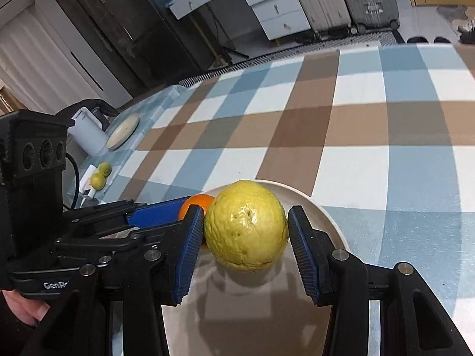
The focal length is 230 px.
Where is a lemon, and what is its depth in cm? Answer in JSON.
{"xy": [246, 228], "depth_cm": 10.4}
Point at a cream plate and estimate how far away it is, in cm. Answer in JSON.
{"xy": [128, 125], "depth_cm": 86.6}
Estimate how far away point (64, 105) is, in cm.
244.4
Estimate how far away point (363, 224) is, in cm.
15.0
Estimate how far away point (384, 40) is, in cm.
107.1
